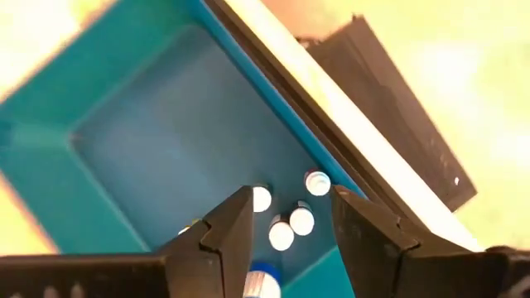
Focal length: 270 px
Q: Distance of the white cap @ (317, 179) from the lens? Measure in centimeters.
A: Maybe 19.1cm.
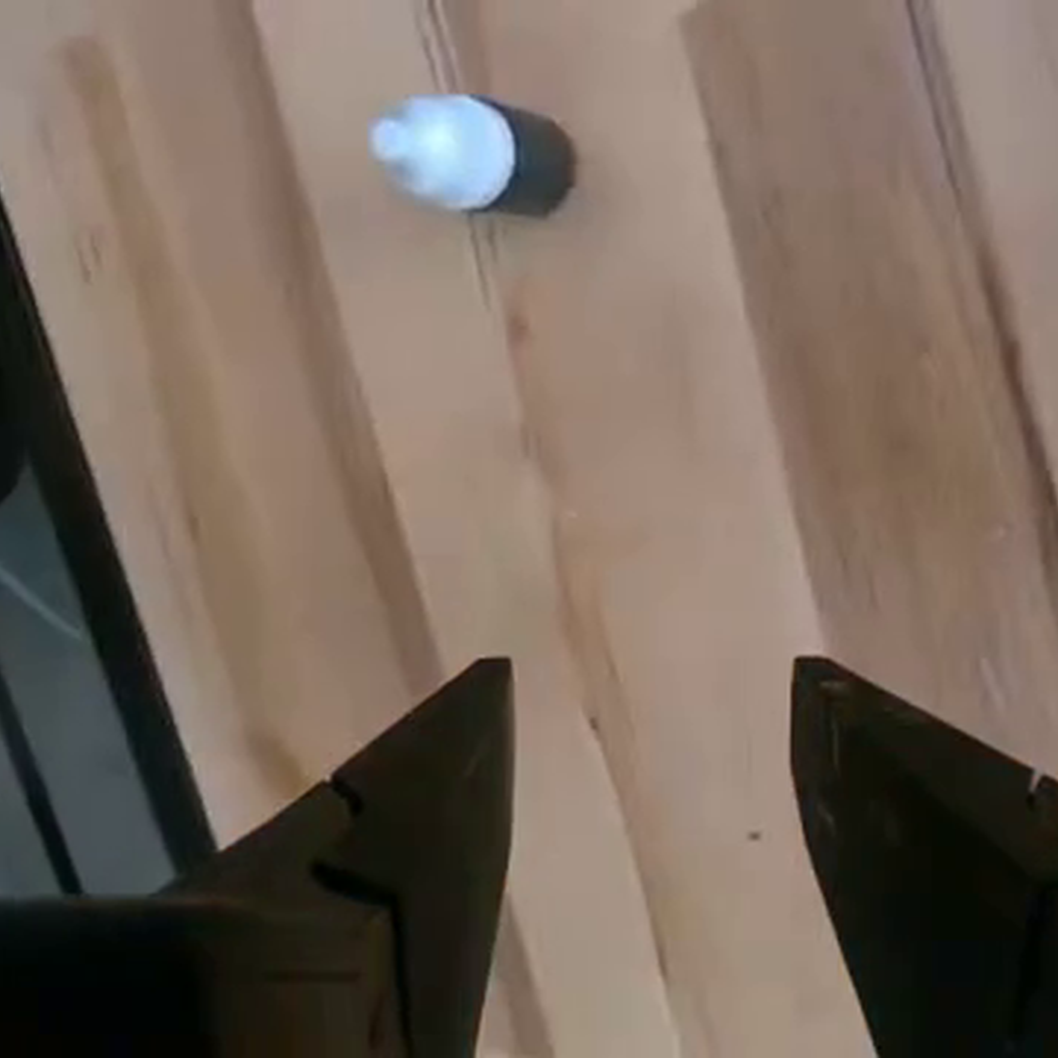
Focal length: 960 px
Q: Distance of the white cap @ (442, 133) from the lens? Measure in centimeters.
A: Maybe 14.8cm.
